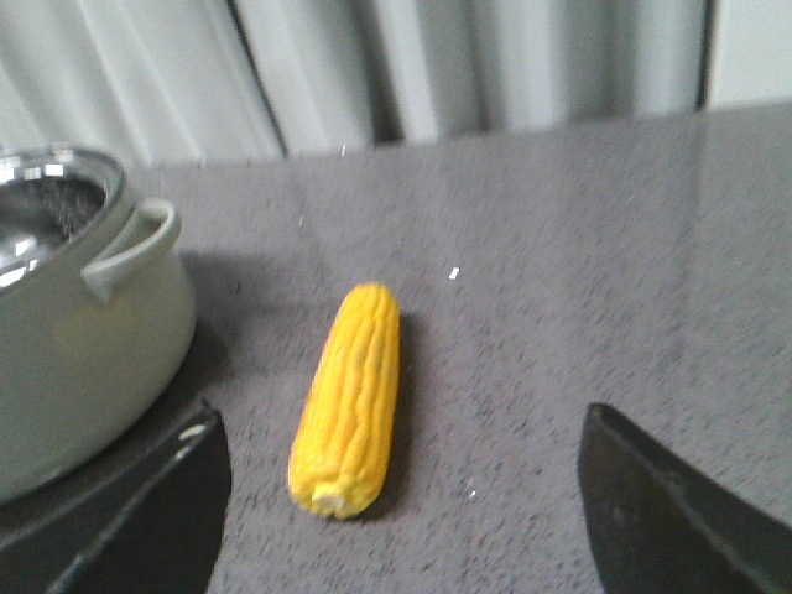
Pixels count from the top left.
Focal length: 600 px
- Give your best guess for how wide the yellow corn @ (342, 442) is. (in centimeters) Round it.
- It's about 5 cm across.
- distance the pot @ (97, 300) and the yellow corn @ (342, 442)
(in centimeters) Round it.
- 16 cm
